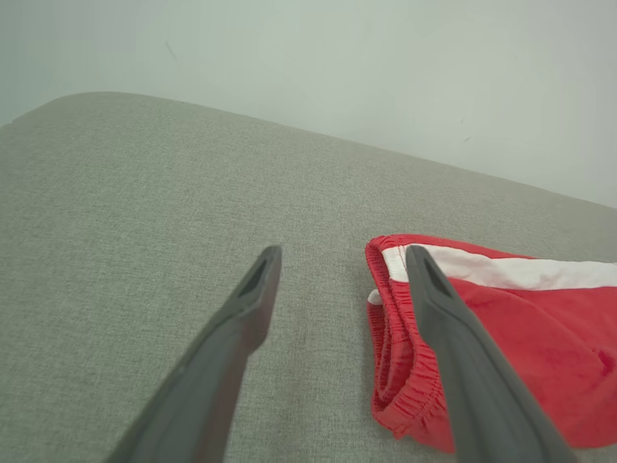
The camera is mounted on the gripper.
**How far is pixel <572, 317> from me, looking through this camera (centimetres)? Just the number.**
23.0

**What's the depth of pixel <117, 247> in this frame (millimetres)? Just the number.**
230

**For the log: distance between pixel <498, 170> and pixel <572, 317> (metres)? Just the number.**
0.508

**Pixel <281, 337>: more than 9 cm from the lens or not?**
Yep

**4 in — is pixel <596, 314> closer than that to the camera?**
Nope

